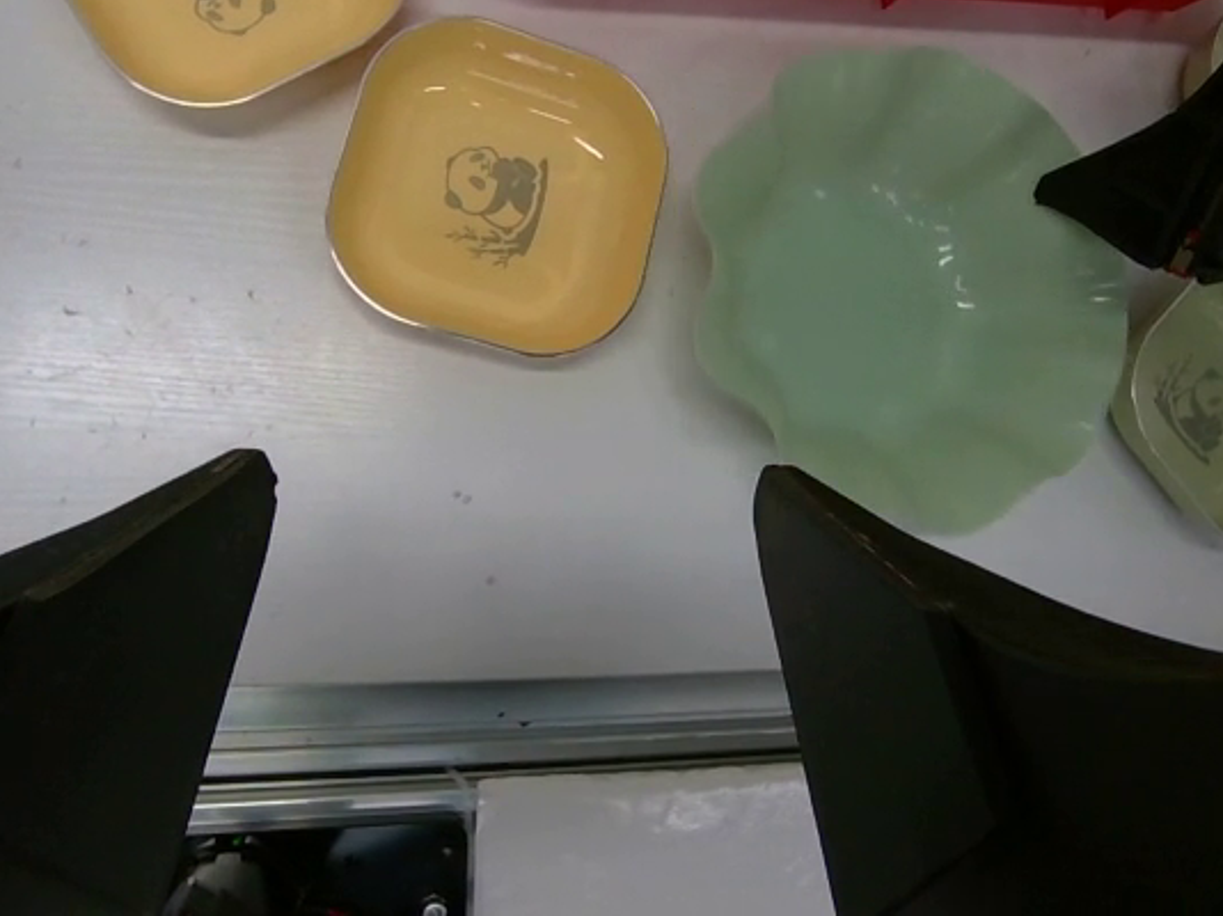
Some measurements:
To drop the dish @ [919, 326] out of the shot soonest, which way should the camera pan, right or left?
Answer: left
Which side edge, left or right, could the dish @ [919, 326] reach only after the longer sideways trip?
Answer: left
